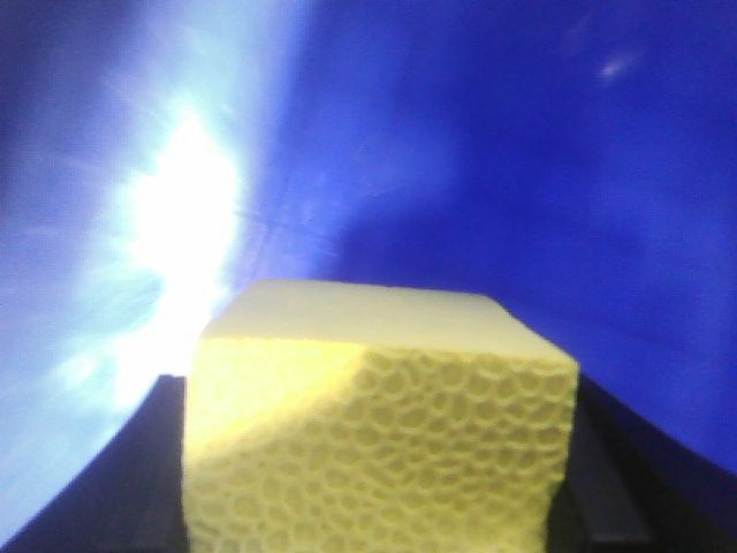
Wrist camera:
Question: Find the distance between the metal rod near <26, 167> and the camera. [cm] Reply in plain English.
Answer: I can't find the metal rod in this picture.

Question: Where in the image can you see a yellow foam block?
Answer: <380, 427>

